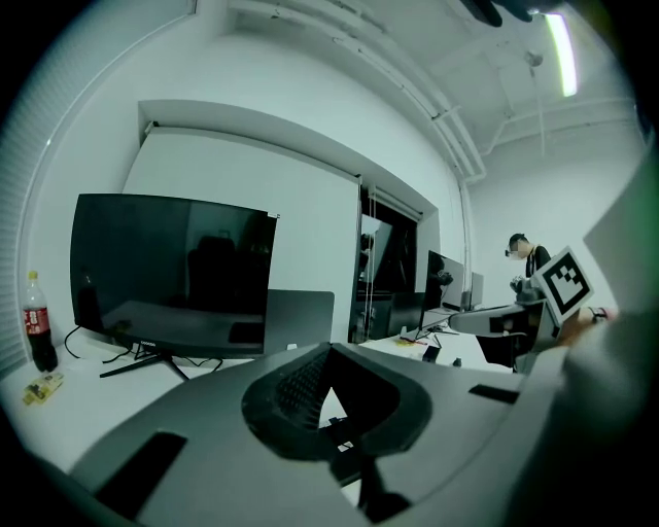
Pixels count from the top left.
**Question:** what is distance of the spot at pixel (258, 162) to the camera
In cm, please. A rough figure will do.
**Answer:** roughly 67 cm

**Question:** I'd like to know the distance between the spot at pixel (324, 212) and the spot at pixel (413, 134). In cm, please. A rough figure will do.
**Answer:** roughly 145 cm

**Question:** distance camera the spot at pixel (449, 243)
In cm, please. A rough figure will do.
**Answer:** roughly 138 cm

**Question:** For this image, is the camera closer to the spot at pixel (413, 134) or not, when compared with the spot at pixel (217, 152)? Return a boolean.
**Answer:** false

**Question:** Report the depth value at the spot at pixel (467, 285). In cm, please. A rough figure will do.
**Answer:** roughly 168 cm

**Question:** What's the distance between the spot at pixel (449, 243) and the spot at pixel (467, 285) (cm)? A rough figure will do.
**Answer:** roughly 85 cm

